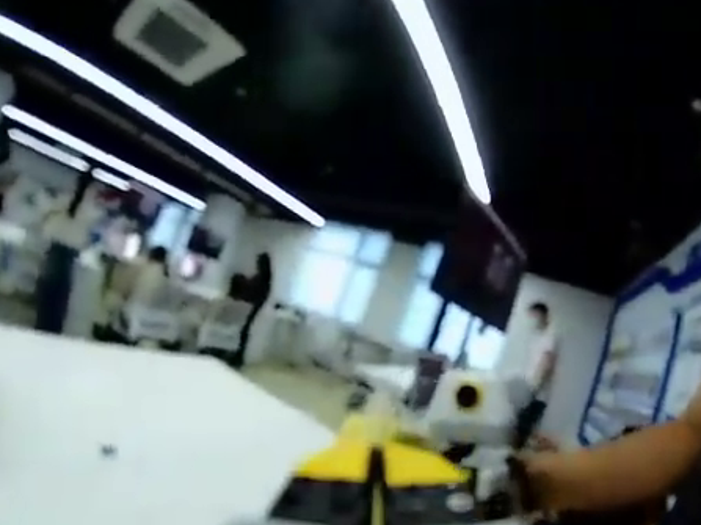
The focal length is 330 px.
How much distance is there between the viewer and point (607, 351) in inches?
121.91

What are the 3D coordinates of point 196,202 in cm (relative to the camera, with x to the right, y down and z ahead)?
(-288.8, -115.1, 562.0)

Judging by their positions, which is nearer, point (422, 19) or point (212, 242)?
point (422, 19)

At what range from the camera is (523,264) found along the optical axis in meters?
1.245

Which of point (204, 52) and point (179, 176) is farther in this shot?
point (179, 176)

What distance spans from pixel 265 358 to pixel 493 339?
125.28 inches

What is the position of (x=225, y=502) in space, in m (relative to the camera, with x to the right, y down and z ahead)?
(-0.227, 0.401, 0.421)

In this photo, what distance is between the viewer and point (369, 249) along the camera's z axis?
17.235 ft

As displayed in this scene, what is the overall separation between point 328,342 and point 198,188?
374.0cm

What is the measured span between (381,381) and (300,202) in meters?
3.624

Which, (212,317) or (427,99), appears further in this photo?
(212,317)

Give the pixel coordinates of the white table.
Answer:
(63, 492)

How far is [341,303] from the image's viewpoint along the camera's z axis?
5.081 meters

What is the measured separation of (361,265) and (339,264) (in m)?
0.384

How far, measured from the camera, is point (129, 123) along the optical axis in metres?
3.721

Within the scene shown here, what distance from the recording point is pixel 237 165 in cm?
409.5

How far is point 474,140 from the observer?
2.006 m

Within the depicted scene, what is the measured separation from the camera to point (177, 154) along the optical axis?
4564mm
